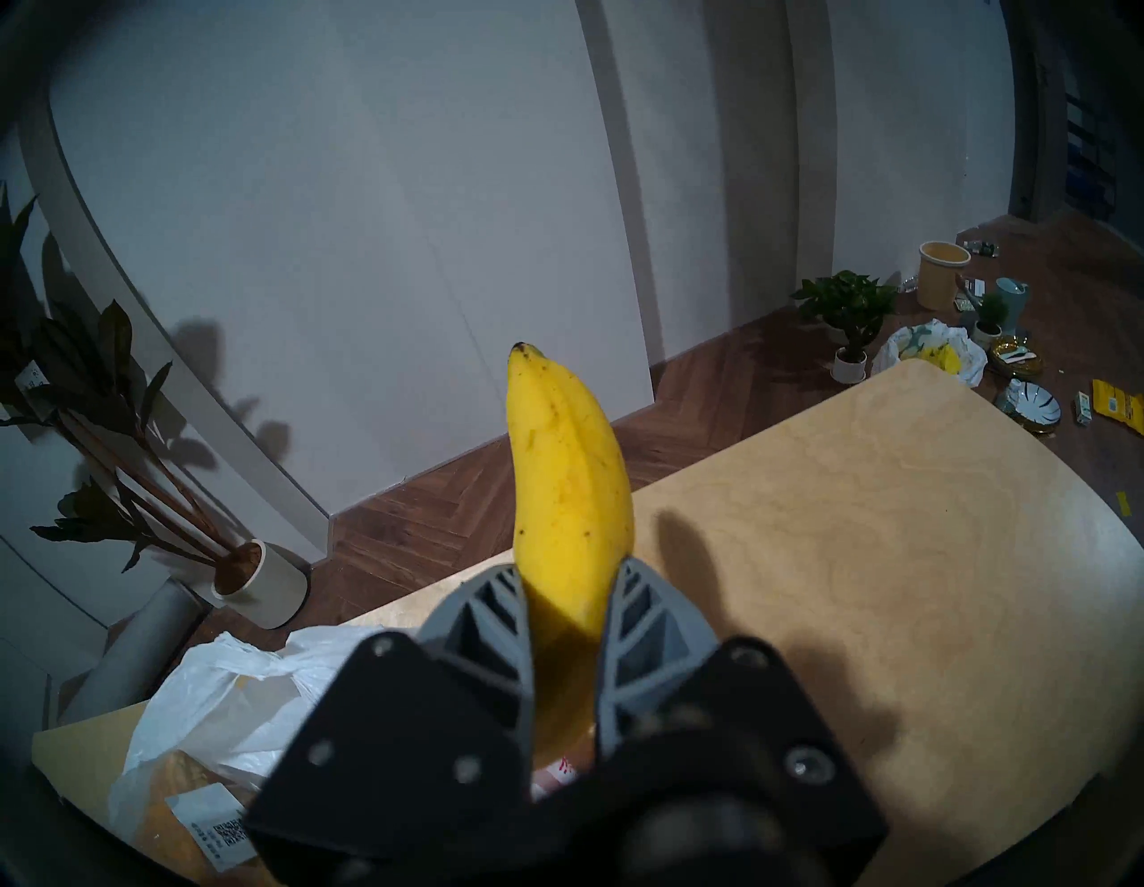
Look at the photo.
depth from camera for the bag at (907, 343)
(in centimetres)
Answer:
111.1 centimetres.
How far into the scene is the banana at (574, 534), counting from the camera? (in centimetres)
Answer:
11.0 centimetres.
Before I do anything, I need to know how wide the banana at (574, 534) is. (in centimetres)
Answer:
3.2 centimetres.
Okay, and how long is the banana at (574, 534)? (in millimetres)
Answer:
75 millimetres.
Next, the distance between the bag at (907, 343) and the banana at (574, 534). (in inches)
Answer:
56.1 inches.
